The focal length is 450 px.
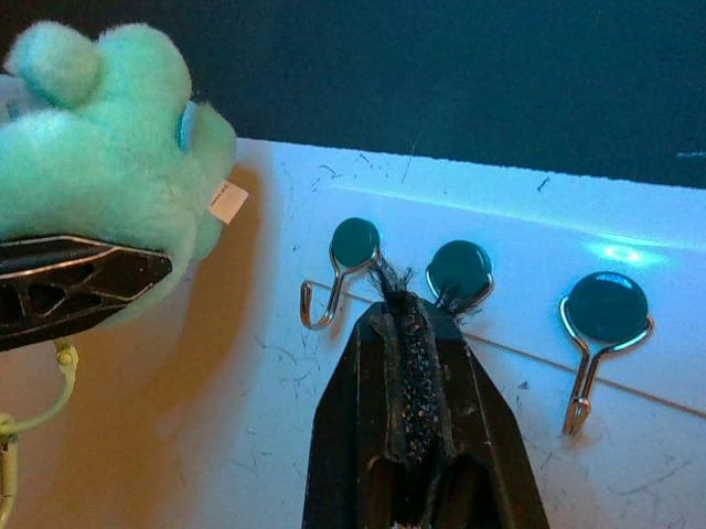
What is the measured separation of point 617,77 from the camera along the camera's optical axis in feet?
0.404

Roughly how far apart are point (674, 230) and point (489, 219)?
0.047 meters

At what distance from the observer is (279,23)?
193mm

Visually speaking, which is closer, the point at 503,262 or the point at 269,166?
the point at 503,262

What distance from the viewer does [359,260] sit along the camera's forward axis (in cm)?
15.4

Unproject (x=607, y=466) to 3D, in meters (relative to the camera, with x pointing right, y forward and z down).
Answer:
(0.065, 0.114, 0.053)

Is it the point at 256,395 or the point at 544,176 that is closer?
the point at 544,176

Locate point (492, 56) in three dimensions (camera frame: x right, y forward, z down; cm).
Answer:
(4.5, 14.4, -6.5)

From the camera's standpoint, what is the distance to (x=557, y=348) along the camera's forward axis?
12.1 cm

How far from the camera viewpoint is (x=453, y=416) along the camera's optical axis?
0.229 feet

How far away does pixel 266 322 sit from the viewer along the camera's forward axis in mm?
185

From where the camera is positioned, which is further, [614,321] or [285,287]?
[285,287]

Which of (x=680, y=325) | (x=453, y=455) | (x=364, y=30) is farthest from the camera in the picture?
(x=364, y=30)

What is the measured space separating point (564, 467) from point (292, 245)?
0.386 ft

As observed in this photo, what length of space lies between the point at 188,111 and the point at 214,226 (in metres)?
0.041

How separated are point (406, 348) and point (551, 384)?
61 mm

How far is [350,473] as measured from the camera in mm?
66

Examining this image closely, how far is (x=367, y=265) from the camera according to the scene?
0.154 meters

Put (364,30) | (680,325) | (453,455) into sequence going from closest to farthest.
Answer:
(453,455) < (680,325) < (364,30)

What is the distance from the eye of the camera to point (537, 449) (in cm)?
12.2

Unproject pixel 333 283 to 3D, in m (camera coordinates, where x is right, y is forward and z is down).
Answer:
(-0.007, 0.162, 0.009)

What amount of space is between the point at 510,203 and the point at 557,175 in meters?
0.015

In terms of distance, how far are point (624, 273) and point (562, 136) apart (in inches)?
1.71
